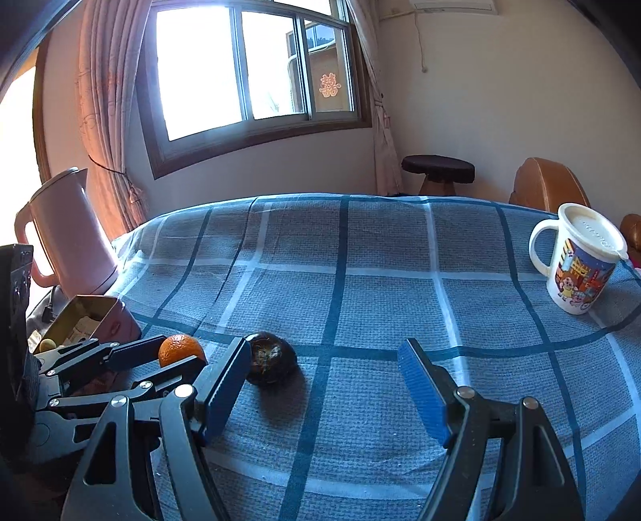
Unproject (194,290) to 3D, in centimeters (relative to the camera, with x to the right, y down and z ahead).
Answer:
(-15.7, 1.7, 27.2)

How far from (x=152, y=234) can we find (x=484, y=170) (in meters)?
2.347

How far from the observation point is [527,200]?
981 mm

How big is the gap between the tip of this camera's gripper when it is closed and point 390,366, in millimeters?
70

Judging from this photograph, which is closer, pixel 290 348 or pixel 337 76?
pixel 290 348

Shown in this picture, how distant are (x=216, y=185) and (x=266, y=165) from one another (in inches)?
13.28

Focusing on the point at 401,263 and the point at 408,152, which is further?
the point at 408,152

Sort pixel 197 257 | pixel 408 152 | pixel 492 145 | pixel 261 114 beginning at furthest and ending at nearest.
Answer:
pixel 408 152 → pixel 492 145 → pixel 261 114 → pixel 197 257

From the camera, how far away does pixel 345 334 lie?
0.199 m

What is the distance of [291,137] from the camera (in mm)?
1365

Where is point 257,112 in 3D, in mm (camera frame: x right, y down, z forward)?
(-401, -994, 1212)

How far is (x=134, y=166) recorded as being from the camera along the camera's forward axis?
29.33 inches

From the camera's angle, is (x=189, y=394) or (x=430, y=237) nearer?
(x=189, y=394)

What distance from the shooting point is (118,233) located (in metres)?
0.751

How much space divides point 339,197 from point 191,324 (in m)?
0.232

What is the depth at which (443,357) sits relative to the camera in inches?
6.47

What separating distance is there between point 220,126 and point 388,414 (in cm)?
140.3

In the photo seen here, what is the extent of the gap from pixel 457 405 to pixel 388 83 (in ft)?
8.577

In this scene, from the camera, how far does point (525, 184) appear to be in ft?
3.229

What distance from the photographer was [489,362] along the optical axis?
15.2 centimetres

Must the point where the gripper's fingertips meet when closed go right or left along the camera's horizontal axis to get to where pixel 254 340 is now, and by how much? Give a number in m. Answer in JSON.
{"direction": "left", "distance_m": 0.051}

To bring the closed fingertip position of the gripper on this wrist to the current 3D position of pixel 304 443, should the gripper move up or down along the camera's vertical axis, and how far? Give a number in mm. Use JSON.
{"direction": "down", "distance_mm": 69}

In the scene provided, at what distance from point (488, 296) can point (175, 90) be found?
1.439m

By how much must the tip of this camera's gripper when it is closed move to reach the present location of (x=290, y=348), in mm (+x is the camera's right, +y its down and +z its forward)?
(-25, 17, 47)

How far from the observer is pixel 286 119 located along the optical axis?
1.351 meters

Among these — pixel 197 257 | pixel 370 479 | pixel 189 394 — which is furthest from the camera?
pixel 197 257

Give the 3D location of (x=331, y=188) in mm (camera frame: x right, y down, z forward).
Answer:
(67, -667, 1805)
